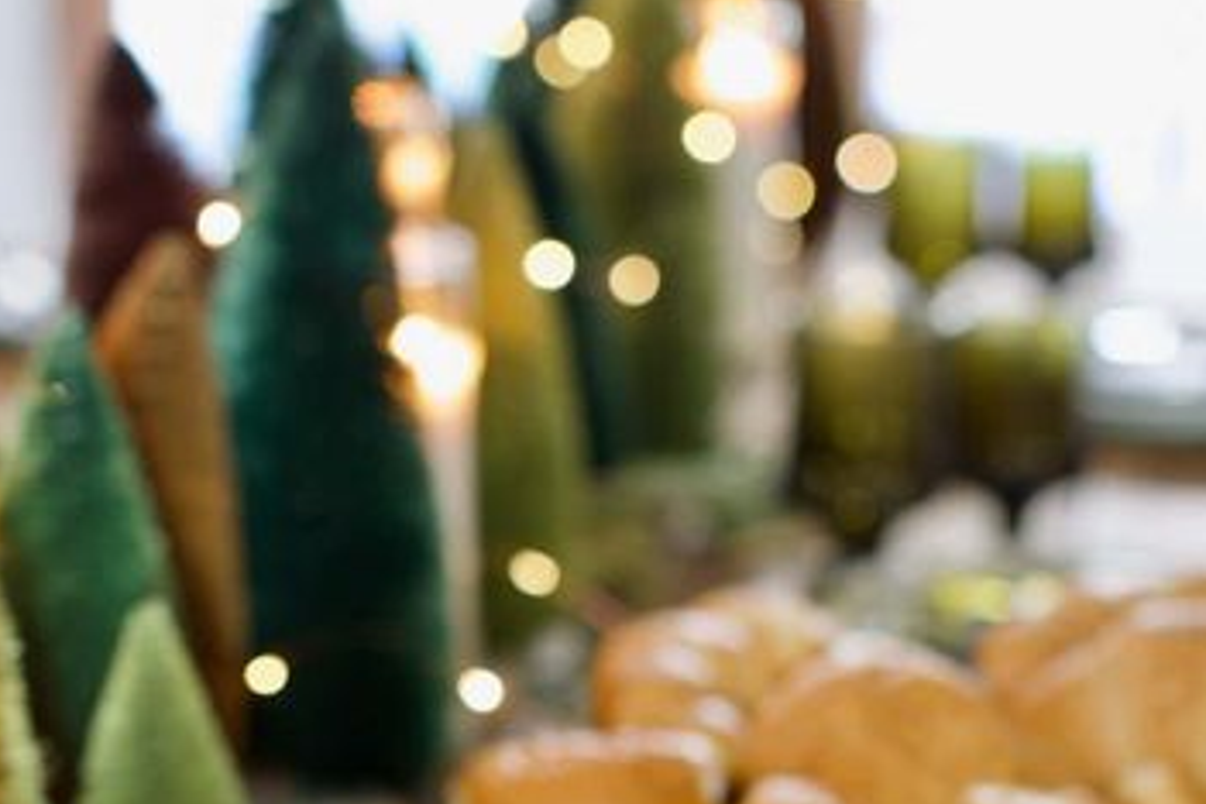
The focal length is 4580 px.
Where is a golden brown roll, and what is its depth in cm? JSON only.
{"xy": [884, 733], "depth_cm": 144.6}
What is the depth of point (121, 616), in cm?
146.0
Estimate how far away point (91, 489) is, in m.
1.445
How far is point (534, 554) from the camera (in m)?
1.897
